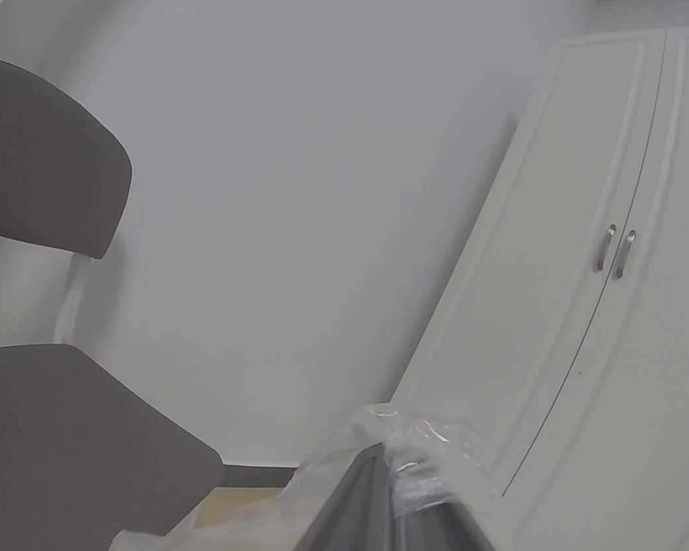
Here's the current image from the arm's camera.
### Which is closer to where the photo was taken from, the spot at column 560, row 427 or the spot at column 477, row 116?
spot at column 560, row 427

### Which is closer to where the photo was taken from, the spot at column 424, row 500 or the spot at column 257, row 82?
spot at column 424, row 500

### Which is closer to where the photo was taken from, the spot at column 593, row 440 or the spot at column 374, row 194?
spot at column 593, row 440

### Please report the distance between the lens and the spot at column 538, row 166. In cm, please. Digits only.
79.3

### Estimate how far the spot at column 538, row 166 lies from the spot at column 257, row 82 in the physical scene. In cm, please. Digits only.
74.3

